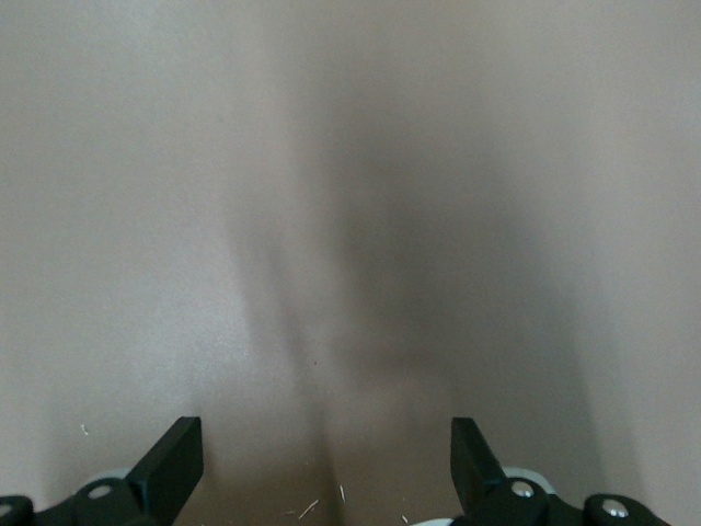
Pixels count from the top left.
(1) How much deeper does the surface at (x=636, y=377) sit in the image than the surface at (x=61, y=205) (inches)? Tell me briefly.
Solution: Looks like 1.8 inches.
(2) Estimate depth: the surface at (x=107, y=237). Report lengths in inches. Tell me briefly.
Solution: That's 10.3 inches.
(3) Report the depth value at the surface at (x=431, y=310). Report lengths in inches. Tell me briefly.
Solution: 11.3 inches from the camera.
